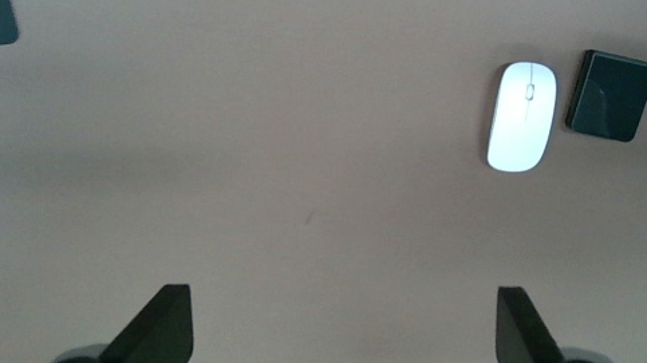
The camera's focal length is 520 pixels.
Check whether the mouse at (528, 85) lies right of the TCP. yes
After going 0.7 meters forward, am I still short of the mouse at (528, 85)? no
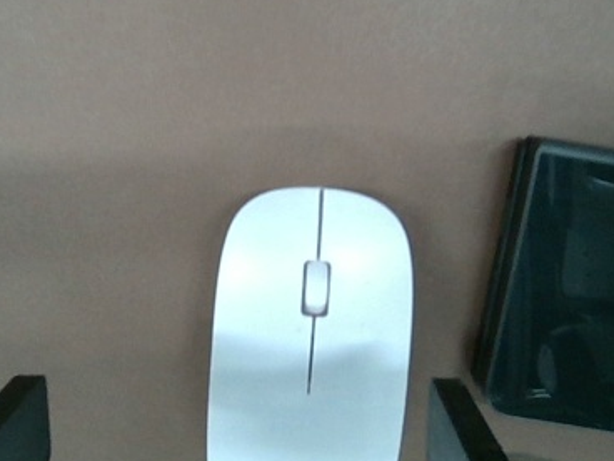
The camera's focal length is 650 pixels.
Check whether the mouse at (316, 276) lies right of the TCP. yes
